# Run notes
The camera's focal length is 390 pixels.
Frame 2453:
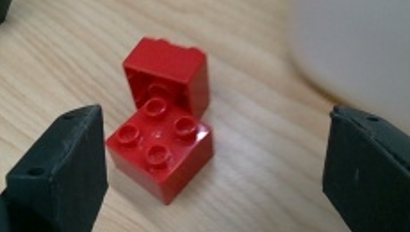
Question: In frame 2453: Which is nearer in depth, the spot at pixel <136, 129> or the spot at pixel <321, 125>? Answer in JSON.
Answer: {"estimate": "spot at pixel <136, 129>"}

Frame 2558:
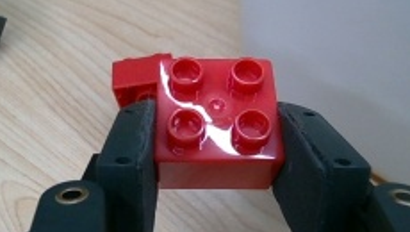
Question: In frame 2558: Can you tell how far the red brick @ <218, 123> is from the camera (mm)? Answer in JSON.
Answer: {"estimate_mm": 100}

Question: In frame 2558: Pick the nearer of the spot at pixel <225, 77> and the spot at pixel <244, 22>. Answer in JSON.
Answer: {"estimate": "spot at pixel <225, 77>"}

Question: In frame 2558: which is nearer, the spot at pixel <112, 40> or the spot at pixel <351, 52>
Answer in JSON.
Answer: {"estimate": "spot at pixel <351, 52>"}

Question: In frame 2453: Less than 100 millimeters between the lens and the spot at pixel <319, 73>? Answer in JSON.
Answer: {"estimate": false}

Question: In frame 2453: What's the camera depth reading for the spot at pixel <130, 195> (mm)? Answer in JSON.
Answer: {"estimate_mm": 160}

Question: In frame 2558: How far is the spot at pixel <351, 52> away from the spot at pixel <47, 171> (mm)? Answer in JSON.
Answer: {"estimate_mm": 156}

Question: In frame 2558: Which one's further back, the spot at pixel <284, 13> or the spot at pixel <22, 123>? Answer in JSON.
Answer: {"estimate": "spot at pixel <22, 123>"}

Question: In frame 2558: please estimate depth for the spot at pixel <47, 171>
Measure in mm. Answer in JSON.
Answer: {"estimate_mm": 199}

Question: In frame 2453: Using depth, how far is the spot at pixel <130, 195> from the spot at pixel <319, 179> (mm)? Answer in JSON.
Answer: {"estimate_mm": 77}

